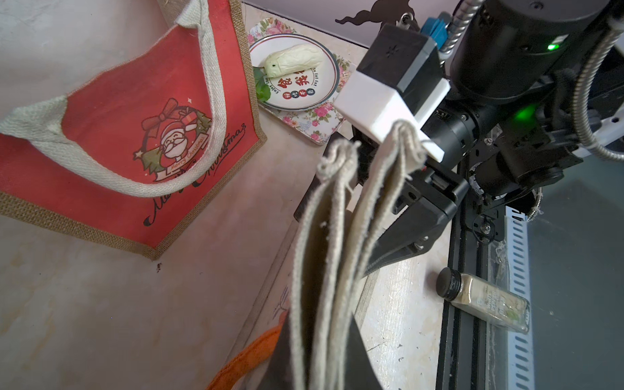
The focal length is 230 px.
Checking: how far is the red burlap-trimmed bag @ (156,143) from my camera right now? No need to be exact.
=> The depth is 0.26 m.
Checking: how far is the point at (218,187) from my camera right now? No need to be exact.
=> The depth is 0.37 m.
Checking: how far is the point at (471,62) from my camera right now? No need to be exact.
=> The depth is 0.16 m.
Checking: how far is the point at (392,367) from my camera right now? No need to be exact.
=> The depth is 0.31 m.
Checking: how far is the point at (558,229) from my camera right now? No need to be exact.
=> The depth is 0.41 m.
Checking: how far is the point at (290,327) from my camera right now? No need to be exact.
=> The depth is 0.07 m.
